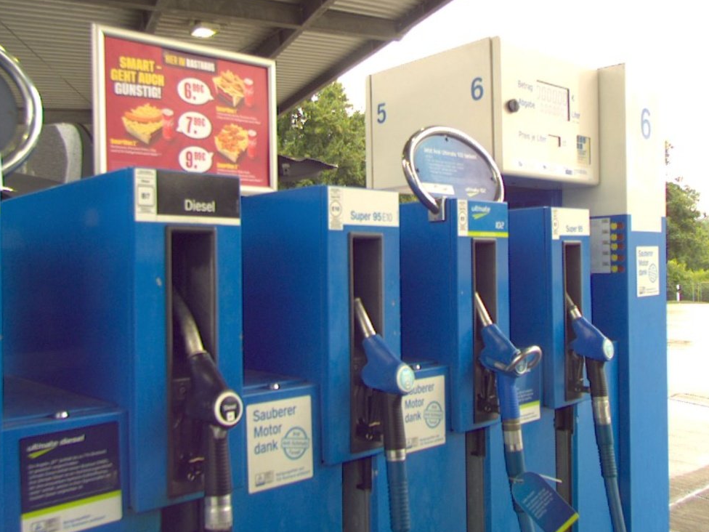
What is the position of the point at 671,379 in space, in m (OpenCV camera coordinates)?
(4.36, 1.51, 10.06)

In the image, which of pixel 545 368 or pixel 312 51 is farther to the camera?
pixel 545 368

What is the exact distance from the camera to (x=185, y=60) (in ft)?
5.14

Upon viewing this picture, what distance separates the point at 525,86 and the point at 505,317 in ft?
78.0

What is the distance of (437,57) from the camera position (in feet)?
6.64

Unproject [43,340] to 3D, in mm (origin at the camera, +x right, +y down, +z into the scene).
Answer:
(-1002, 230, 2294)

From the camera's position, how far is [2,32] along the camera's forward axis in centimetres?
104

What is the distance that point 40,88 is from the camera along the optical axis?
1.10m

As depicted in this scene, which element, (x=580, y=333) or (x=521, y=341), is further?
(x=580, y=333)

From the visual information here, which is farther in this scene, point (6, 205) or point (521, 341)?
point (521, 341)

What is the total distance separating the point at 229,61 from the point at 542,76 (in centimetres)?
75

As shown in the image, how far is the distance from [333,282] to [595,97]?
3.27ft

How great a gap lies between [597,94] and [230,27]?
1.29 meters

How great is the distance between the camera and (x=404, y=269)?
1.78 m

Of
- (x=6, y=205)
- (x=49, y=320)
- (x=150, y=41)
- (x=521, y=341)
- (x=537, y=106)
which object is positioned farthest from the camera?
(x=521, y=341)

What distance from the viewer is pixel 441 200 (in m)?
1.74

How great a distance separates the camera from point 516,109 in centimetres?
204

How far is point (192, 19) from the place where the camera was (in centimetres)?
151

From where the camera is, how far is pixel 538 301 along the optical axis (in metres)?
31.2

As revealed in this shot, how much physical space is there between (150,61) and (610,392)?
8.89 meters

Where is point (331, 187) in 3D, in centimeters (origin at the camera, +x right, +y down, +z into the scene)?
(-5, -18, 167)

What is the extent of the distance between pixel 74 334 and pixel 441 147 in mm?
1378

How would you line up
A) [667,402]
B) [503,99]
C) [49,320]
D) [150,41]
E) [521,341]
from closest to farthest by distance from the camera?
1. [150,41]
2. [503,99]
3. [49,320]
4. [667,402]
5. [521,341]
